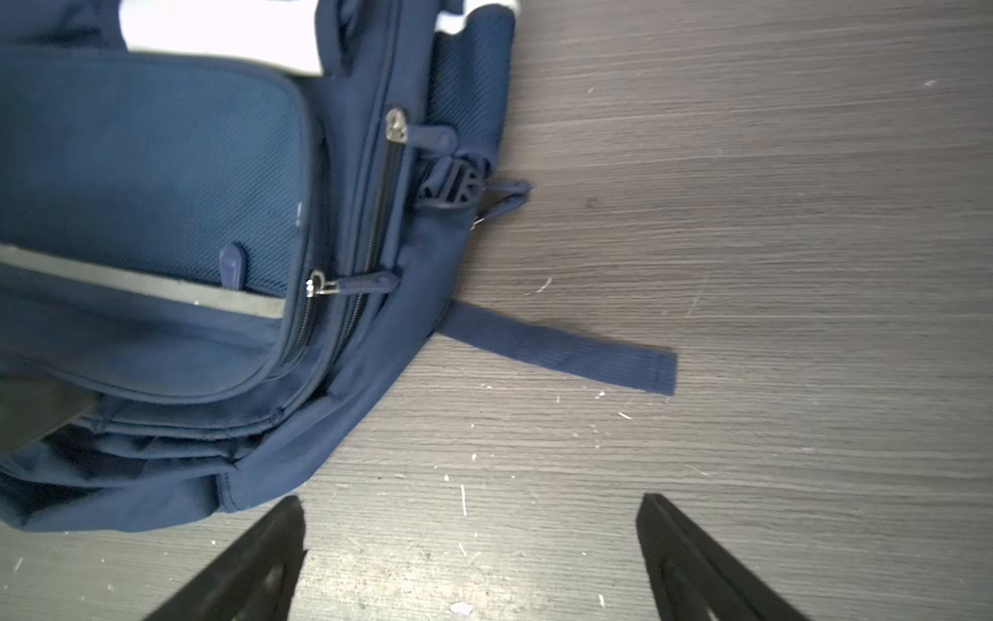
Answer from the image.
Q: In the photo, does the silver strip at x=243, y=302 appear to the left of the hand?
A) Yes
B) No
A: A
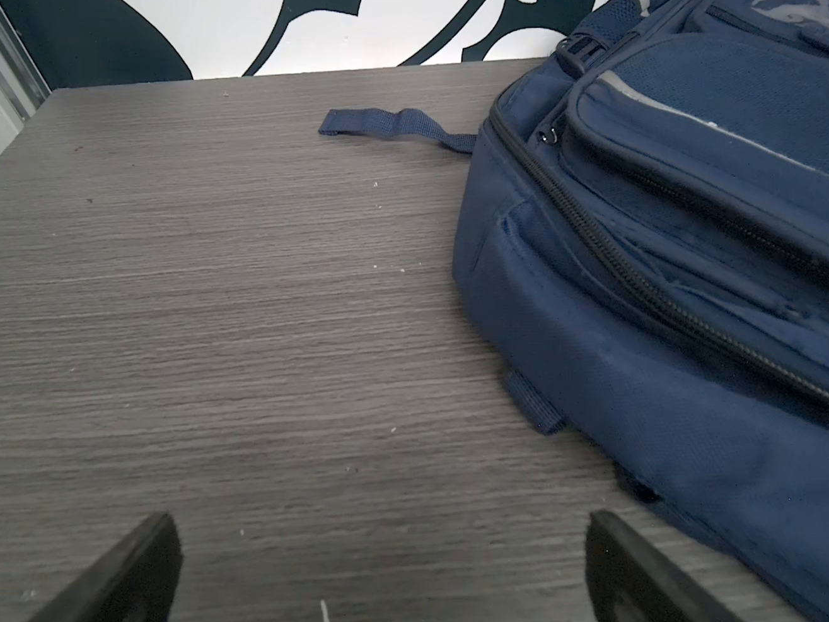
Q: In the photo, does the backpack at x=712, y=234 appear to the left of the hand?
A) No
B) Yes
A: A
